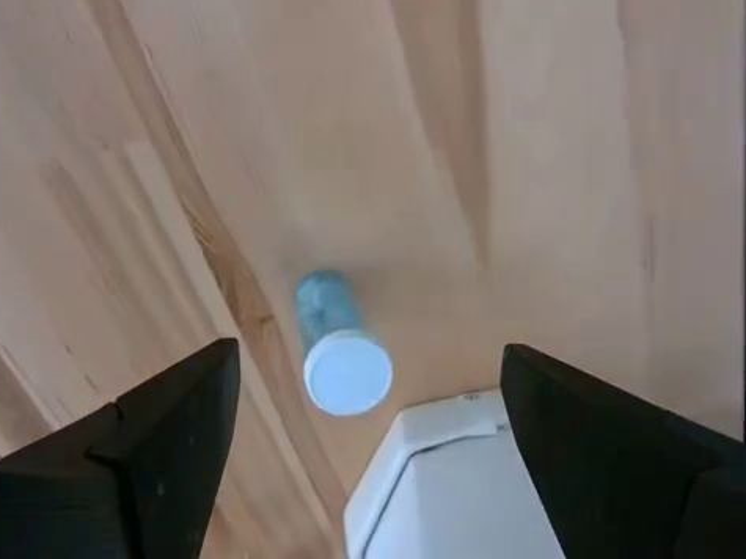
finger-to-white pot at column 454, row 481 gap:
124 millimeters
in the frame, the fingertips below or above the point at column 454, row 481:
above
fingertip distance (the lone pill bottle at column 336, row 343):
47 millimeters
